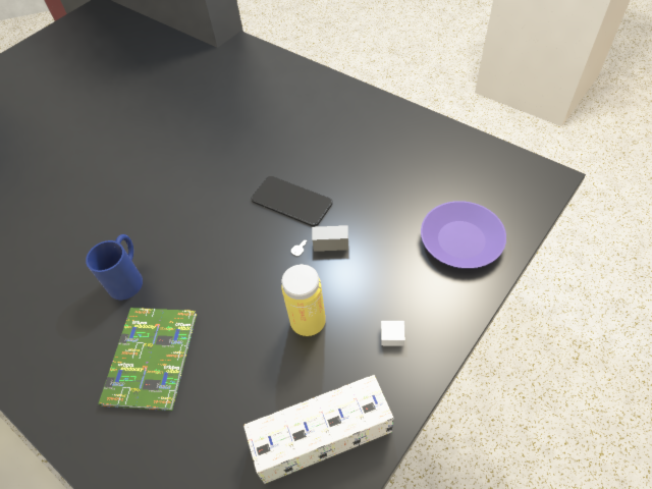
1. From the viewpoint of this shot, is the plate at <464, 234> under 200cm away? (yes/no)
yes
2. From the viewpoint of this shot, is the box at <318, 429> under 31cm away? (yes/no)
no
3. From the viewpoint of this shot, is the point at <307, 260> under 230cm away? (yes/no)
yes
